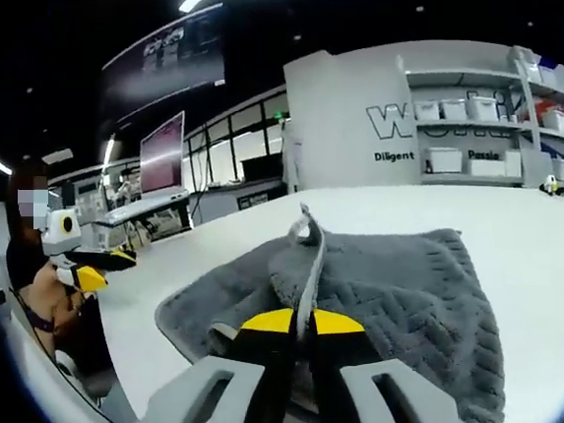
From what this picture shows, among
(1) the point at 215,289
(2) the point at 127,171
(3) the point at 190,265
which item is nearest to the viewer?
(1) the point at 215,289

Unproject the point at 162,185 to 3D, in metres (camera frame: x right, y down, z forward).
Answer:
(-0.395, -0.086, 0.606)

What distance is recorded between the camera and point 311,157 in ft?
9.789

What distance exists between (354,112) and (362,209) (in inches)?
95.26

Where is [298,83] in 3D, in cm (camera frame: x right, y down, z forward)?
(22.2, -198.4, 277.4)

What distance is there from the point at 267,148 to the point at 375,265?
4.170 m

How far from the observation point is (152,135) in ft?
2.116

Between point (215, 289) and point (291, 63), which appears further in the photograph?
point (291, 63)

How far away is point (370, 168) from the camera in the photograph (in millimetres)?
2591

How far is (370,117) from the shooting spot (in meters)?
2.397

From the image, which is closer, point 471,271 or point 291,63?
point 471,271

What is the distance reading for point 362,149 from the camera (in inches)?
101.39

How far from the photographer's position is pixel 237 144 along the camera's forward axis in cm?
465.3

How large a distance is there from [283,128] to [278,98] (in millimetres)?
1463

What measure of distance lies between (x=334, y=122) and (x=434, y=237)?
2770 millimetres

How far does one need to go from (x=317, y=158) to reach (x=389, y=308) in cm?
294.3

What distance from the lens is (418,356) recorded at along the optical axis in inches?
4.02

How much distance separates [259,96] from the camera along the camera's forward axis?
12.822ft

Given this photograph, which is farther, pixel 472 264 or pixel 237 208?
pixel 237 208

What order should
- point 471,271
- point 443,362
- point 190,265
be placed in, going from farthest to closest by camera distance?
point 190,265 > point 471,271 > point 443,362

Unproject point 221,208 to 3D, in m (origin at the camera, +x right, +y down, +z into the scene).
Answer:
(-0.729, -0.042, 2.462)

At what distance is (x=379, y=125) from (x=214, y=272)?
2759mm

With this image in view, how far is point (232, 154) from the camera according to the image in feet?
15.780
